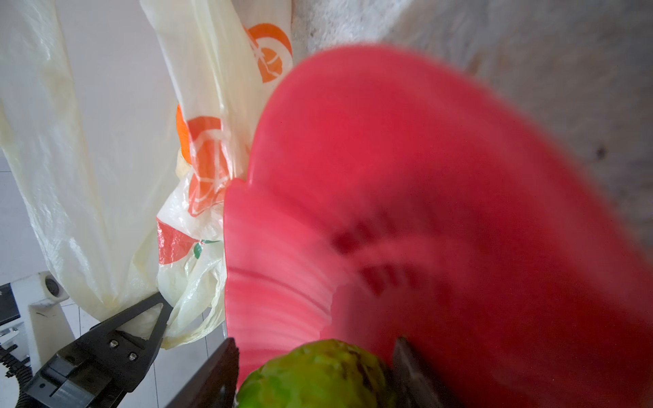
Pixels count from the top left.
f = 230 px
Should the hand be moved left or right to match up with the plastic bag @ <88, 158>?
left
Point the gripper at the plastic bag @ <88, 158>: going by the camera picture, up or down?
up
